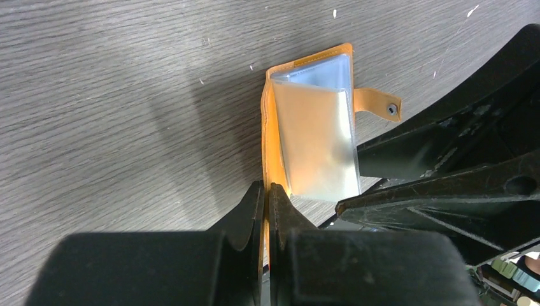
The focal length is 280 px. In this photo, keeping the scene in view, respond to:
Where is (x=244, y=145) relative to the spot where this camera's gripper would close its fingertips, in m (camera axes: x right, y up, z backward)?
(-0.014, 0.024, -0.043)

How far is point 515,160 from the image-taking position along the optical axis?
11.4 centimetres

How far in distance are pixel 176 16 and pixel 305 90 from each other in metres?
0.077

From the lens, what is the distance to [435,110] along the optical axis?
151 millimetres

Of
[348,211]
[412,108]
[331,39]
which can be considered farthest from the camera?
[412,108]

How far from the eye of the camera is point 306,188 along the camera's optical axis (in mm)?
174

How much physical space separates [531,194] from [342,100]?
0.088 meters

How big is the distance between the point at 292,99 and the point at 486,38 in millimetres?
373

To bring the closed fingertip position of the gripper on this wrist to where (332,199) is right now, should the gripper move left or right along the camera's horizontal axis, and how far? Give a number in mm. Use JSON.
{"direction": "right", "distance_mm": 42}

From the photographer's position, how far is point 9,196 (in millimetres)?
125

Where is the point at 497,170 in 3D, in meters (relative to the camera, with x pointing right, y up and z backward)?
(0.097, -0.007, -0.117)

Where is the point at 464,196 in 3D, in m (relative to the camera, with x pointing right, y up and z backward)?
(0.086, -0.019, -0.121)

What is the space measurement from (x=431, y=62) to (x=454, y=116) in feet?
0.653

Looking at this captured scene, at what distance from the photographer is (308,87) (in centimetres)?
15.1

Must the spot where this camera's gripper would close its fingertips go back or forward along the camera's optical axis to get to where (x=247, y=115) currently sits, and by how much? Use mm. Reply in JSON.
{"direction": "forward", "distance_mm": 36}

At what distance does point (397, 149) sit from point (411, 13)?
0.555 ft

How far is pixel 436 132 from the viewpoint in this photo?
5.98 inches

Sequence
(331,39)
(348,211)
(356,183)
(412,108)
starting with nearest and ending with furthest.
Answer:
1. (348,211)
2. (356,183)
3. (331,39)
4. (412,108)

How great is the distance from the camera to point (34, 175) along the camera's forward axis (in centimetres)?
12.7

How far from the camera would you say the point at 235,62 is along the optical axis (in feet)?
0.551

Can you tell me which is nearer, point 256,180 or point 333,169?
point 333,169

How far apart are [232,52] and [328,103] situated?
0.066 m

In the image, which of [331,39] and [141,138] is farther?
[331,39]

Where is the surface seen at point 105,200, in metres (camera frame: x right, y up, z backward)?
(-0.090, -0.026, -0.150)

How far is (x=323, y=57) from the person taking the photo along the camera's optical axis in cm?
20.4

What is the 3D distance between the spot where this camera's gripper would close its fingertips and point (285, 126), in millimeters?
39

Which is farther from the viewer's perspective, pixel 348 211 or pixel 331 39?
pixel 331 39
